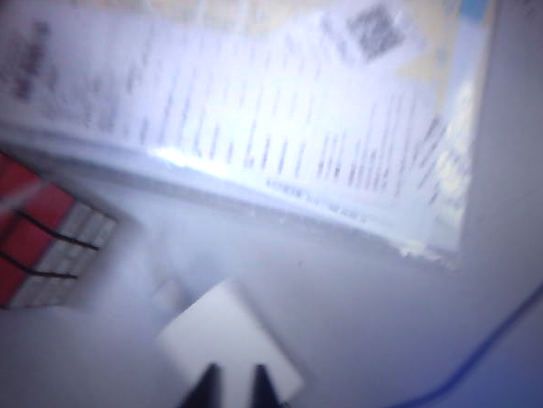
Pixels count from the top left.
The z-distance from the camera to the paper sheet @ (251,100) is 25.3 cm.
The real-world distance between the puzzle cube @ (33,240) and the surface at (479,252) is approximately 24.5 cm.
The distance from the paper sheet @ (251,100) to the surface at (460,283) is 16.9 cm.
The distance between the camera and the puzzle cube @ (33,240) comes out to 19.0 cm.
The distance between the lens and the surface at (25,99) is 25.0 cm.
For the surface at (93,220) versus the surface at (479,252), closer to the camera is the surface at (93,220).
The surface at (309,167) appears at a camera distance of 25.0 cm.
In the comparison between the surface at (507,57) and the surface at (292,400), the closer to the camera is the surface at (292,400).
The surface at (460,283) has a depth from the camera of 25.5 cm.
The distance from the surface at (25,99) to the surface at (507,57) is 30.7 cm.
